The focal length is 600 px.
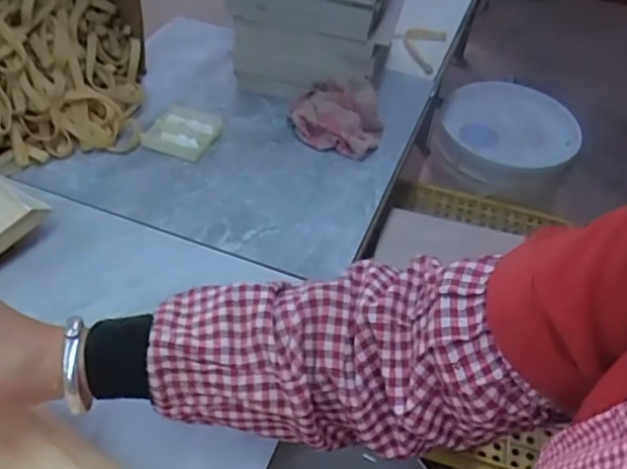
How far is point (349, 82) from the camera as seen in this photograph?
0.69 metres

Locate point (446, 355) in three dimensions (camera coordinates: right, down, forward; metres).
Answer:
(0.068, 0.061, 0.304)

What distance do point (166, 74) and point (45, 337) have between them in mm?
490

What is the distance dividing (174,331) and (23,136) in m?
0.40

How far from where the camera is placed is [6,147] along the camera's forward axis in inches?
25.58

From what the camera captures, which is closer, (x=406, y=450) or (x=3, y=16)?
(x=406, y=450)

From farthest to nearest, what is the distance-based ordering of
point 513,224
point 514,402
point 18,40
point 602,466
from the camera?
point 513,224
point 18,40
point 514,402
point 602,466

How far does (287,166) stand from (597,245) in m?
0.45

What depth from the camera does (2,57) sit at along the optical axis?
64.1cm

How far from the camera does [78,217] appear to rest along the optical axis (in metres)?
0.59

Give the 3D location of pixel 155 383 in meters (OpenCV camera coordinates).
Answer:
(-0.094, 0.088, 0.355)

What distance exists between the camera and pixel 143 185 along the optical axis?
62.2cm

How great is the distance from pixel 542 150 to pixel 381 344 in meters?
1.06

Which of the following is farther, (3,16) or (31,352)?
(3,16)

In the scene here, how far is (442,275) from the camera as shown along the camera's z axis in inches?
12.71

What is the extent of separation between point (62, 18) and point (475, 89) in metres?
0.87

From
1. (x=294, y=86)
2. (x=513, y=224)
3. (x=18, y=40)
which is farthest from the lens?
(x=513, y=224)

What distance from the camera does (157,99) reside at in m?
0.74

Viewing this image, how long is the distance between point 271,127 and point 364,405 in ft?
1.49

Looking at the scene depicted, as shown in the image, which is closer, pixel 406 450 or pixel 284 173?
pixel 406 450

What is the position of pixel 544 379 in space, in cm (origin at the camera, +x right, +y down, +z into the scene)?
(10.9, 6.8, 28.2)

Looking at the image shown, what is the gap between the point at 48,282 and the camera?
1.745 feet

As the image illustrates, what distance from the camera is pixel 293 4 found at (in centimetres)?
67.3
